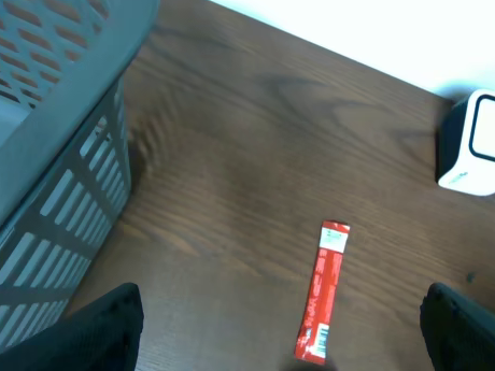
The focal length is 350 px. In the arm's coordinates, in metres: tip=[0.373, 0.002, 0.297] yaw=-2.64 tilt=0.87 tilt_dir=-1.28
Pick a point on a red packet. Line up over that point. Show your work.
Red packet: pixel (311, 345)
Spot straight below the gripper: (207, 313)
Gap right in the picture: about 0.113 m
Gap up in the picture: about -0.031 m
Picture right, in the arm's axes = (cos(yaw), sin(yaw)) = (cos(-2.64), sin(-2.64)) = (-0.877, -0.481)
Picture up, in the arm's axes = (-sin(yaw), cos(yaw)) = (0.481, -0.877)
Move = gap right * picture right + gap up * picture up = 0.113 * (-0.877, -0.481) + (-0.031) * (0.481, -0.877) = (-0.114, -0.027) m
Goal = tip + move = (0.373, 0.002) + (-0.114, -0.027) = (0.259, -0.025) m
Length of the move = sqrt((-0.114)^2 + (-0.027)^2) = 0.117 m
Lined up before the move (within 0.02 m)? 0.117 >= 0.02, so no
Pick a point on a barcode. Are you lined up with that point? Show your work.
Barcode: pixel (323, 328)
Spot straight below the gripper: (207, 313)
Gap right in the picture: about 0.127 m
Gap up in the picture: about -0.014 m
Picture right, in the arm's axes = (cos(yaw), sin(yaw)) = (cos(-2.64), sin(-2.64)) = (-0.877, -0.481)
Picture up, in the arm's axes = (-sin(yaw), cos(yaw)) = (0.481, -0.877)
Move = gap right * picture right + gap up * picture up = 0.127 * (-0.877, -0.481) + (-0.014) * (0.481, -0.877) = (-0.118, -0.049) m
Goal = tip + move = (0.373, 0.002) + (-0.118, -0.049) = (0.255, -0.047) m
Length of the move = sqrt((-0.118)^2 + (-0.049)^2) = 0.128 m
Lined up (within 0.02 m)? 0.128 >= 0.02, so no
